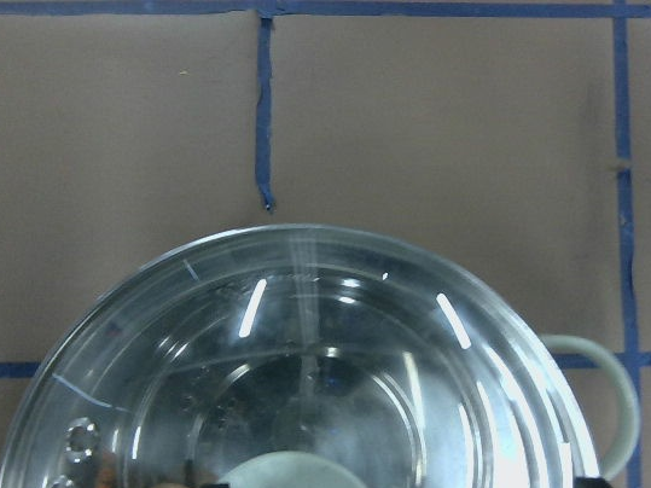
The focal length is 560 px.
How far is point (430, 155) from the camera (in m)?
0.372
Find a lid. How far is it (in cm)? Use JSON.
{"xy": [347, 347], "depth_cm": 31.8}
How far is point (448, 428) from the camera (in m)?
0.313
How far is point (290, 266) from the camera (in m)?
0.249
